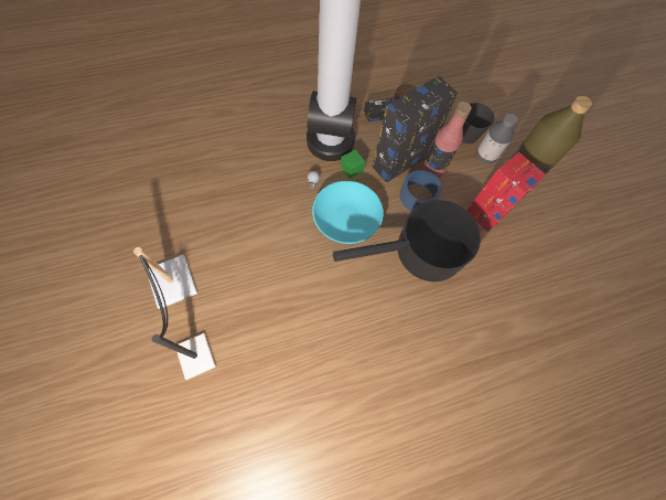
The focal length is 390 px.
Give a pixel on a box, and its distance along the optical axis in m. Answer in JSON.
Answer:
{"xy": [505, 191], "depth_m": 0.835}

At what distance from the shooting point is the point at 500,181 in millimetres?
830

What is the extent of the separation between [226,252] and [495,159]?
0.74 m

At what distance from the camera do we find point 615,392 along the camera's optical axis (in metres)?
0.83

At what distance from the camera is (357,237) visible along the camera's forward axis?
93.1 centimetres

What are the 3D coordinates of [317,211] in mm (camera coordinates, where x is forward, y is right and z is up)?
(939, -39, 94)

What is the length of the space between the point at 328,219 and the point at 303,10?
2.483ft

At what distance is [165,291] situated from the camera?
0.86m

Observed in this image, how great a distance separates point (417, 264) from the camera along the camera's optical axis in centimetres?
85.6

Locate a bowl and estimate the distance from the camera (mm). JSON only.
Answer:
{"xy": [347, 212], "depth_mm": 968}

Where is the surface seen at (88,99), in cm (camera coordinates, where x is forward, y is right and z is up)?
(107.1, -67.5, 41.4)

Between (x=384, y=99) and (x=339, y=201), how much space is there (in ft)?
1.09

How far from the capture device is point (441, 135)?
2.925ft

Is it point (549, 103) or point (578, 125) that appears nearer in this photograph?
point (578, 125)

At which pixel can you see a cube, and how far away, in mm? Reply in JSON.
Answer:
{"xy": [352, 163], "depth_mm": 976}

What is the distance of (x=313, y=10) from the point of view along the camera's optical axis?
124.6 centimetres

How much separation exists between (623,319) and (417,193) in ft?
1.84

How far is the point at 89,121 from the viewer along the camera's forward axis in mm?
1043

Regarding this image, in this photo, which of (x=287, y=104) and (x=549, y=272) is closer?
(x=549, y=272)

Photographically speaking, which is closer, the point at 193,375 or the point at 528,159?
the point at 193,375
